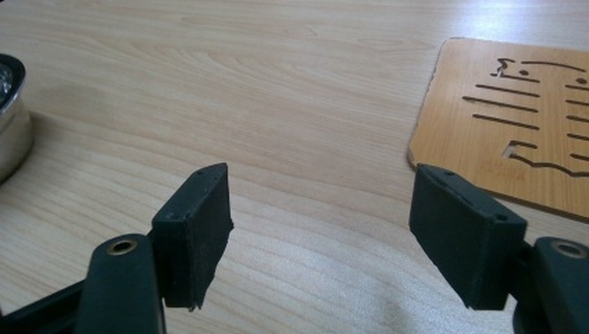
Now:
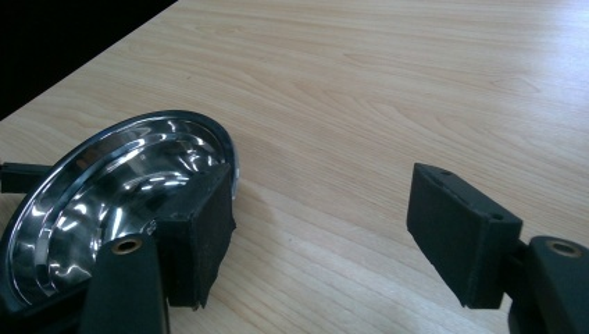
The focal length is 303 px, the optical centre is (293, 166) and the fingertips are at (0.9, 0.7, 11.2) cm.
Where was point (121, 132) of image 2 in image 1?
out of view
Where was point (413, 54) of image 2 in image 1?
[235, 15]
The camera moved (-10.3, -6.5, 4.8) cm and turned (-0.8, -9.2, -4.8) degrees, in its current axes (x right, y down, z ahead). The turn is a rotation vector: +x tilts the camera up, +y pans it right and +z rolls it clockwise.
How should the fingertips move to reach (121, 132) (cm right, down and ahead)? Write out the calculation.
In image 1: out of view, so can't triangulate
Estimated depth ≈ 20.8 cm
Right of the camera = (x − centre x) × depth / focal length = (121 − 293) × 20.8 / 303 = -11.8 cm
Down from the camera = (y − centre y) × depth / focal length = (132 − 166) × 20.8 / 303 = -2.3 cm
From the fingertips = (right, down, depth) − fingertips = (-11.8, -2.3, 20.8) − (0.9, 0.7, 11.2) = (-12.7, -3.0, 9.6) cm
Between the fingers? no
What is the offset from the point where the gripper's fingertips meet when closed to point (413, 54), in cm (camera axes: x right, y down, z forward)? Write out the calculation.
In image 1: (235, 15)
Lens distortion: small
Without the rotation = (235, 15) rotated by (0.8, 9.2, 4.8) degrees = (297, 10)
Parallax in x = 297 − 413 = -116 px
Pixels from centre = 297 − 293 = 4 px
Depth = (focal length × move right − pixels from centre × move ahead) / parallax = (303 × (-10.3) − 4 × 4.8) / (-116) = (-3120.9 − 19.2) / (-116) = -3140.1 / (-116) = 27.1 cm
Right of the camera = (x − centre x) × depth / focal length = (413 − 293) × 27.1 / 303 = 10.7 cm
Down from the camera = (y − centre y) × depth / focal length = (54 − 166) × 27.1 / 303 = -10.0 cm
From the fingertips = (right, down, depth) − fingertips = (10.7, -10.0, 27.1) − (0.9, 0.7, 11.2) = (9.8, -10.7, 15.9) cm
Between the fingers? no
